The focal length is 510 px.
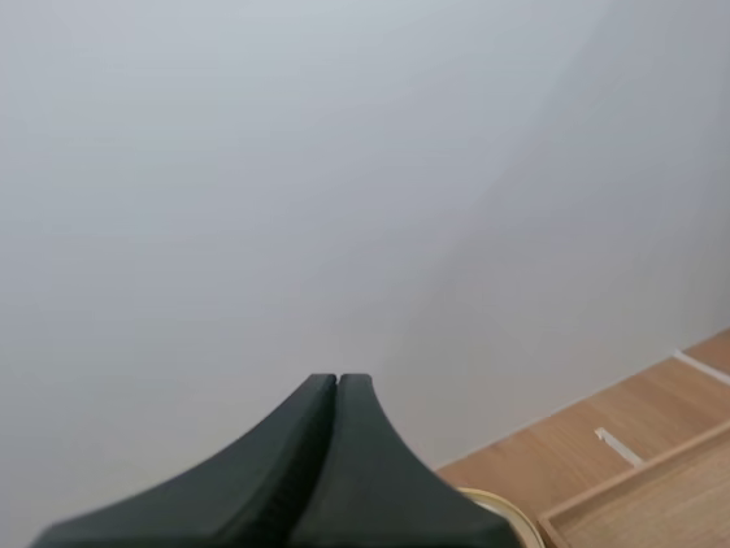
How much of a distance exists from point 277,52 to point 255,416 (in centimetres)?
36.2

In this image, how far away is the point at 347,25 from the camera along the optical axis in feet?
1.512

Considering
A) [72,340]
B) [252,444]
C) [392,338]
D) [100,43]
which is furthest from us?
[392,338]

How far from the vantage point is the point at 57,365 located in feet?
1.588

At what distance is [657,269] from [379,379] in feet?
1.207

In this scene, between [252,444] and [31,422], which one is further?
[31,422]

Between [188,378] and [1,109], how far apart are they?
0.923 ft

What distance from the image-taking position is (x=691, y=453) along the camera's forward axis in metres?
0.471

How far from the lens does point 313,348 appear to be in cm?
53.6

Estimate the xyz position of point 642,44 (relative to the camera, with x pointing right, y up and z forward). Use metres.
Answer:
(0.300, 0.249, 0.524)

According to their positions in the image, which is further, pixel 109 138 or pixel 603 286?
pixel 603 286

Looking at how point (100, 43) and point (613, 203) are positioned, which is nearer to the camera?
point (100, 43)

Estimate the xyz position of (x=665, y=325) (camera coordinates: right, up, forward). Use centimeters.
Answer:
(38.6, -6.6, 62.3)

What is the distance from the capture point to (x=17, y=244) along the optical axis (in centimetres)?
44.8

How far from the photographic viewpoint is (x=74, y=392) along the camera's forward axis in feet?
1.623

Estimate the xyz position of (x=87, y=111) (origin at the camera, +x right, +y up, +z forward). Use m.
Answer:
(-0.233, 0.137, 0.434)

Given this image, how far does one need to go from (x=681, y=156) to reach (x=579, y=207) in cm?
14.4

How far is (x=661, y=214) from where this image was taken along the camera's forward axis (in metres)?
0.583

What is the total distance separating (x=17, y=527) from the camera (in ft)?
1.706

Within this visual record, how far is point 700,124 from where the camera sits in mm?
563

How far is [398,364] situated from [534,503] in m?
0.200

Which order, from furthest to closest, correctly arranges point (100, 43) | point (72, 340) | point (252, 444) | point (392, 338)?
1. point (392, 338)
2. point (72, 340)
3. point (100, 43)
4. point (252, 444)

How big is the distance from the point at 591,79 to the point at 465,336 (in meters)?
0.311
